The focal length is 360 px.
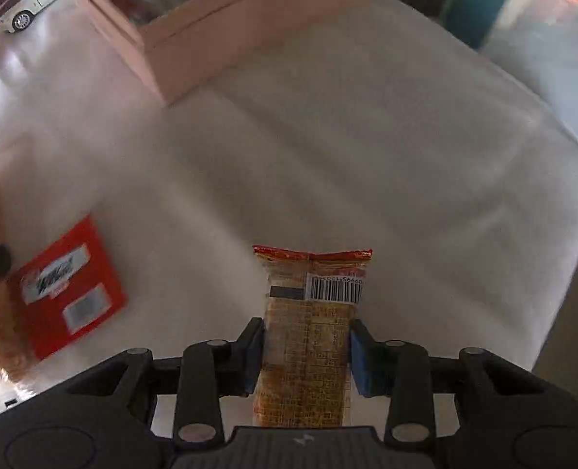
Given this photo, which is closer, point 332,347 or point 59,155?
point 332,347

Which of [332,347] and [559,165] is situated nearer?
[332,347]

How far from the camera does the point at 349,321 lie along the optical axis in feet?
0.423

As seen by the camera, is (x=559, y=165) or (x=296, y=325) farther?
(x=559, y=165)

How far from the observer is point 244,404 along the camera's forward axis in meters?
0.157

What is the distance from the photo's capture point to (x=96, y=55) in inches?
9.30

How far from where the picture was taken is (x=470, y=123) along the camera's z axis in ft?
0.712

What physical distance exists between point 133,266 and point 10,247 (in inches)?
4.01

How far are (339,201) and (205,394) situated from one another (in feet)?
0.477

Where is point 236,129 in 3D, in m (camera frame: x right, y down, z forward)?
(-0.032, -0.064, 0.212)

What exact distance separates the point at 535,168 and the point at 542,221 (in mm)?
40

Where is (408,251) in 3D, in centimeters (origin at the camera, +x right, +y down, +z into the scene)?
(6.5, 0.9, 19.0)

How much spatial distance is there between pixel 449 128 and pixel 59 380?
0.289m

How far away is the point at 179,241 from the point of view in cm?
19.2

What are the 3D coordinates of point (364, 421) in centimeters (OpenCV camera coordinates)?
(3.7, 9.3, 15.9)

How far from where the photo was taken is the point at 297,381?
4.77 inches

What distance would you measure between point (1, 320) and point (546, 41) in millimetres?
742

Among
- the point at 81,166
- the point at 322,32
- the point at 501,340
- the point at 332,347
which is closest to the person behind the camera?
the point at 332,347

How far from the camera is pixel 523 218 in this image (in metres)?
0.197

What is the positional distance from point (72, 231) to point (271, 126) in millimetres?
137

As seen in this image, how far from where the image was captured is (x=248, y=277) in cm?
18.6

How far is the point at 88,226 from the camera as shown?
0.192 m

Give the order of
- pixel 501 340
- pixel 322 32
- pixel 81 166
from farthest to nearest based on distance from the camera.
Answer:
pixel 322 32
pixel 81 166
pixel 501 340
